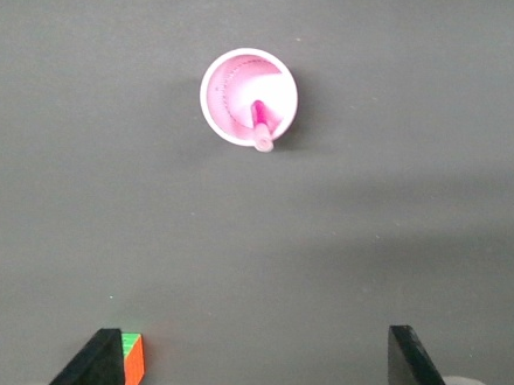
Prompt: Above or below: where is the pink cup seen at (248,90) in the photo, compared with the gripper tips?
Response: above

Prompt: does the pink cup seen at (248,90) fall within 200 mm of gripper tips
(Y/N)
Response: N

